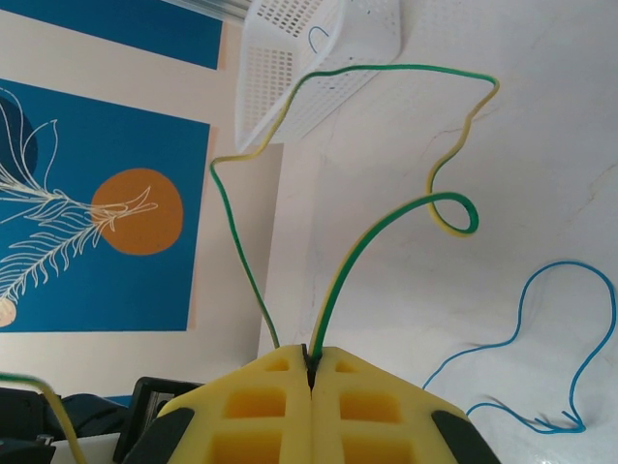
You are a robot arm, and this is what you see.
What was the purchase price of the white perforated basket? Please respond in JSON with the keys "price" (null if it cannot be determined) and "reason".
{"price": null, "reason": "The purchase price of the basket cannot be determined from the photo."}
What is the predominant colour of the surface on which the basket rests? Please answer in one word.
White
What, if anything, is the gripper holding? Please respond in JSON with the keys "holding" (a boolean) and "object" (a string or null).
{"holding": true, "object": "green and yellow wire"}
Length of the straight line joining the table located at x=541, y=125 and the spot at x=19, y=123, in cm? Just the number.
73.2
